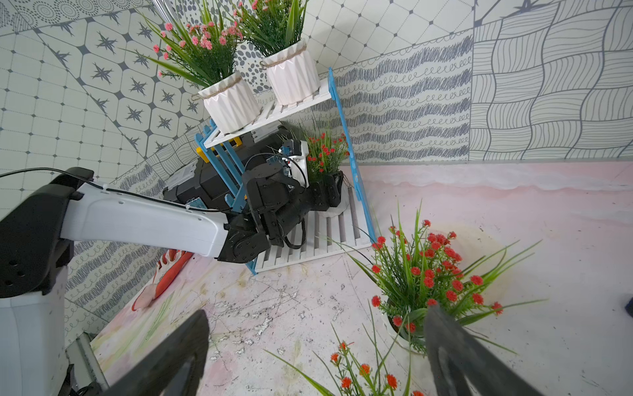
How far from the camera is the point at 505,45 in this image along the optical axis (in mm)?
402

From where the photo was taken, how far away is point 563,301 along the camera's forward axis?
29.0 centimetres

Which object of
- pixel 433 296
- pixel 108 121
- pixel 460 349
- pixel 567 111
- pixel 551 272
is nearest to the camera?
pixel 460 349

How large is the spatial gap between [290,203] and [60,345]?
37.3 cm

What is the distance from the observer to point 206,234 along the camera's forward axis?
0.332 meters

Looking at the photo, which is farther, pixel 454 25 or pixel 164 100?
pixel 164 100

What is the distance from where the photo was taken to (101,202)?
259mm

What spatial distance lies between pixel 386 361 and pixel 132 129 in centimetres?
83.2

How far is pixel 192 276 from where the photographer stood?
599mm

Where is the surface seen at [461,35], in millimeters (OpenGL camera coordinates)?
(282, 280, -421)

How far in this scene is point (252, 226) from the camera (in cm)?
38.3

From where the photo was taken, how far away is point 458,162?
0.559m

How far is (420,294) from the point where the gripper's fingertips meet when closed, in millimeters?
183

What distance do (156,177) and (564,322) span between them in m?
0.950

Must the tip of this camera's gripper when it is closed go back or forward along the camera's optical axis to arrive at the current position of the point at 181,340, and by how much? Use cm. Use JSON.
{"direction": "back", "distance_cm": 2.2}

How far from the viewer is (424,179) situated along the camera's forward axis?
54.5cm

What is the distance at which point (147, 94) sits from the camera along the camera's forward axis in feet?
2.248

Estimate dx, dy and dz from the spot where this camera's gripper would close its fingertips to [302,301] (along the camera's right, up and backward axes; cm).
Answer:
(-2.2, -14.3, -33.2)

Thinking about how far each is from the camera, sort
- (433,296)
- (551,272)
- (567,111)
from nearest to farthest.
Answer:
1. (433,296)
2. (551,272)
3. (567,111)

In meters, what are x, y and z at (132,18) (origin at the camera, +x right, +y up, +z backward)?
(-0.532, 0.477, -0.648)

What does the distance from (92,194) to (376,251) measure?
33.9 centimetres

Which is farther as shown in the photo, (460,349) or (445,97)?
(445,97)

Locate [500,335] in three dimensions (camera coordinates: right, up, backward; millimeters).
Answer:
(244, -173, -289)

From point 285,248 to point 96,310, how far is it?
1.875ft

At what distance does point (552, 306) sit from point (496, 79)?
380 mm

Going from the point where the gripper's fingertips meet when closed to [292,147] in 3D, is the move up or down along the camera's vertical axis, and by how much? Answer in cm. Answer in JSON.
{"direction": "up", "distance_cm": 13.4}
